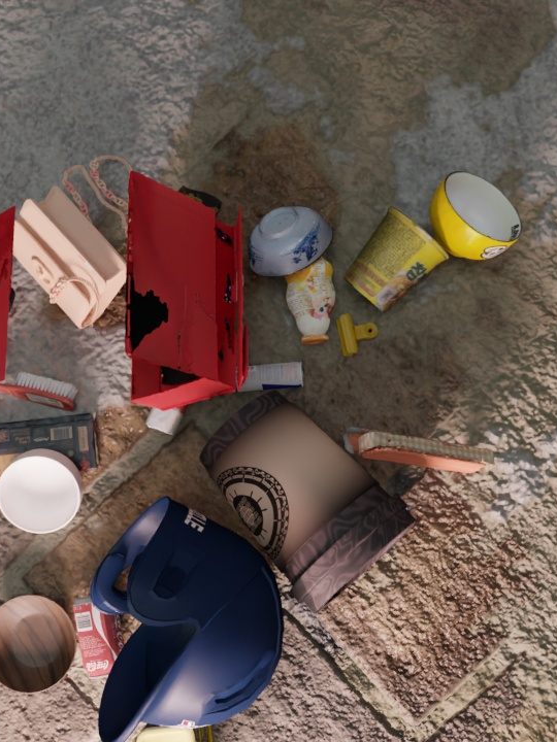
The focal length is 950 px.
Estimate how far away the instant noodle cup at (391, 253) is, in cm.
118.6
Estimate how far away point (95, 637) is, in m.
1.14
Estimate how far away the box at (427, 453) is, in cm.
112.4
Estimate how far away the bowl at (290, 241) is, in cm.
119.0
